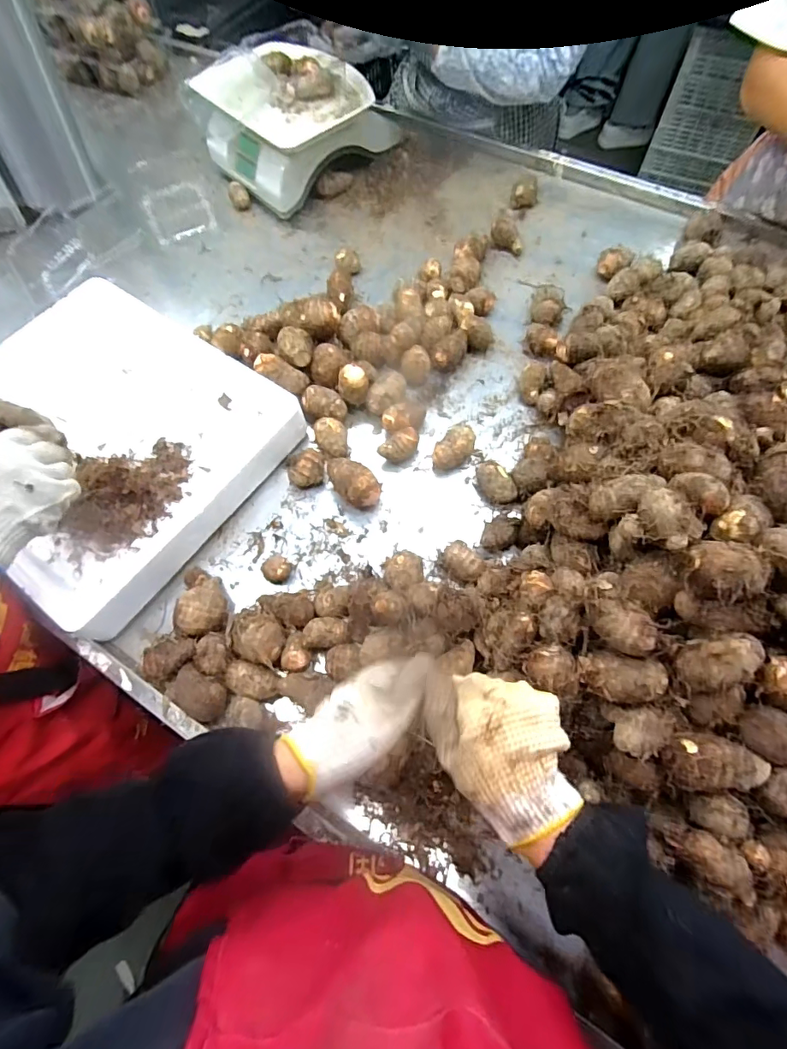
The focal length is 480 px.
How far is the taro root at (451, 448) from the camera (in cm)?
64.8
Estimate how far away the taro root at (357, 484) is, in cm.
62.9
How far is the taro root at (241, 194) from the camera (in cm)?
88.3
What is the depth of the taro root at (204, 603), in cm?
57.3
